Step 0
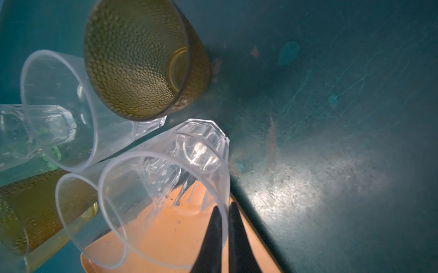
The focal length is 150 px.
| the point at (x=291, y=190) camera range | 6.2 in |
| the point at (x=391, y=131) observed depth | 4.8 in |
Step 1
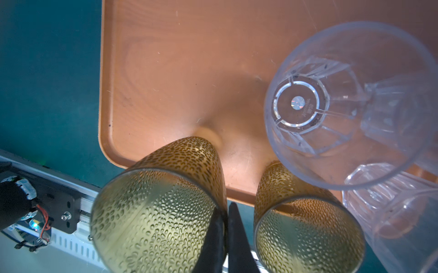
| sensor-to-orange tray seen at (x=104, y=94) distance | 7.9 in |
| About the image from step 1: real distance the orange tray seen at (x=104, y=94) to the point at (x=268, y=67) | 8.1 in |
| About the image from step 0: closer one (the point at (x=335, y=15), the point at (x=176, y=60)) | the point at (x=335, y=15) |
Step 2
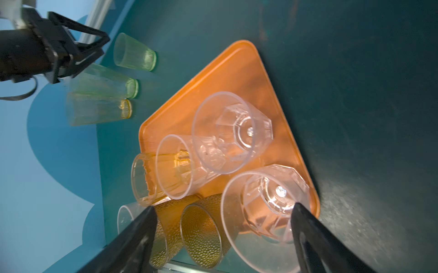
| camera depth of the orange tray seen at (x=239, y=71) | 10.3 in |
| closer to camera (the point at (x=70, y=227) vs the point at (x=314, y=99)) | the point at (x=314, y=99) |
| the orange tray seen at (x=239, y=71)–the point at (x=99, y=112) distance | 15.9 in |
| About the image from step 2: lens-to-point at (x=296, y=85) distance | 8.3 in |
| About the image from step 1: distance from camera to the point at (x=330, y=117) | 6.5 in |
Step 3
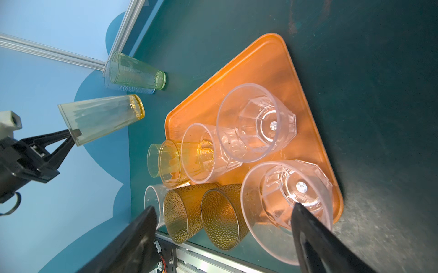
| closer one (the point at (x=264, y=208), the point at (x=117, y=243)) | the point at (x=117, y=243) |
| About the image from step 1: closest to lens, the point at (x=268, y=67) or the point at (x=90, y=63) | the point at (x=268, y=67) |
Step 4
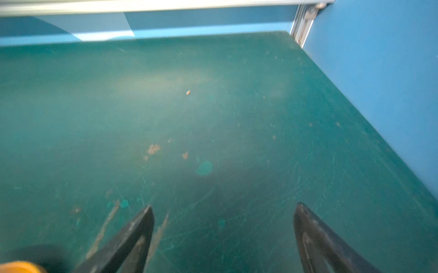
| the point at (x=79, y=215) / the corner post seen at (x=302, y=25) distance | 20.2 in |
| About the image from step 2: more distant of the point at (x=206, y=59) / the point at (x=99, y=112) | the point at (x=99, y=112) |
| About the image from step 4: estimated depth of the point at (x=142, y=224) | 3.3 in |
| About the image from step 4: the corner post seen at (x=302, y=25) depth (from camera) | 14.8 in |
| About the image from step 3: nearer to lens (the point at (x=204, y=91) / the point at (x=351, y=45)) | the point at (x=351, y=45) |
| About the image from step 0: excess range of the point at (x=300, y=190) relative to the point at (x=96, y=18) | 2.5 in |
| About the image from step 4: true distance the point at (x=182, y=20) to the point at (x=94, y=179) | 13.2 in |
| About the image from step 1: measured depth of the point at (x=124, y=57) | 7.6 in |
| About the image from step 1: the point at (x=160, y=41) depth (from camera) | 7.2 in |
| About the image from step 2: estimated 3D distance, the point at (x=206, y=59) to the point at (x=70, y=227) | 30.2 in |
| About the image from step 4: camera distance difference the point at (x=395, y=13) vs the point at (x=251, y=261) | 3.6 in |
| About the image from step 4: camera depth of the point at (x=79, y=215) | 5.9 in |
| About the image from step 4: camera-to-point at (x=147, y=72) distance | 11.4 in |
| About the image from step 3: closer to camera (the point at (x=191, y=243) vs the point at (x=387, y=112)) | the point at (x=387, y=112) |
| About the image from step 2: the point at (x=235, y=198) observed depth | 7.0 in |
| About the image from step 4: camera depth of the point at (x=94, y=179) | 6.7 in |
